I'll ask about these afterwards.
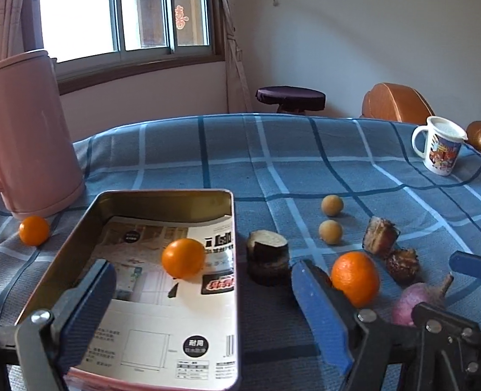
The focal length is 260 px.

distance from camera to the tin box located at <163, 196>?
26.8 cm
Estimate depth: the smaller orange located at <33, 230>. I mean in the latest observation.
22.6 cm
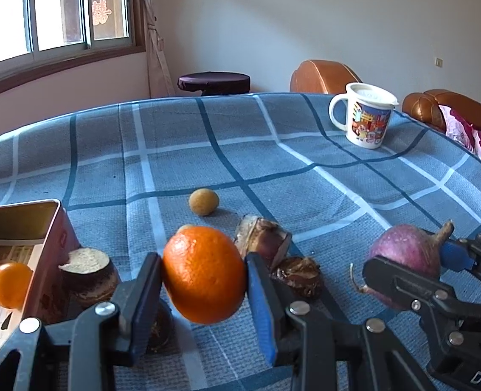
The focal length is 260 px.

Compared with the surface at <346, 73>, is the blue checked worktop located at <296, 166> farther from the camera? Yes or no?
no
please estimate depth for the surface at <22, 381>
3.4 cm
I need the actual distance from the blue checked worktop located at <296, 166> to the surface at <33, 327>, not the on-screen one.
32.7 cm
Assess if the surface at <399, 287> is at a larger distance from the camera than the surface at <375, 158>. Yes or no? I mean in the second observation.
no
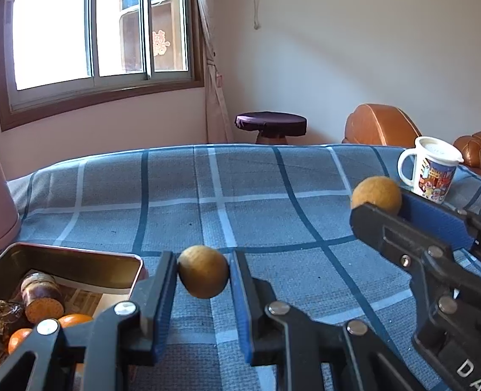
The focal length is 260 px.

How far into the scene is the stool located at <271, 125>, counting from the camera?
198.8 cm
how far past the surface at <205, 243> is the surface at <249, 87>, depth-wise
214.2 cm
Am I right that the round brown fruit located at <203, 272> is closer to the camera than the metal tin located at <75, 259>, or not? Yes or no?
yes
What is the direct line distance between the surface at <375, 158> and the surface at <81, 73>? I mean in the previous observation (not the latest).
163.5 cm
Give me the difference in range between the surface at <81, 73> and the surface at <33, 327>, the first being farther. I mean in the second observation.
120.7 cm
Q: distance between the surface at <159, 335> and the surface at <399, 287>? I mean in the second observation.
13.0 cm
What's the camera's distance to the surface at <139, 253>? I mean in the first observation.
24.6 cm
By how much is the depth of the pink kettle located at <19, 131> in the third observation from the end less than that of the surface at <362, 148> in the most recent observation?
21.2 cm
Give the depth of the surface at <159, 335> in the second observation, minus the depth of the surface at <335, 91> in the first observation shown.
-217.7 cm
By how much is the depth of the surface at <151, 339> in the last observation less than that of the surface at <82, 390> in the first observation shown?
5.1 cm
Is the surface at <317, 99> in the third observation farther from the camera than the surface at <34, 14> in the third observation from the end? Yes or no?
yes
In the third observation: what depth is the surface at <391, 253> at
9.3 cm
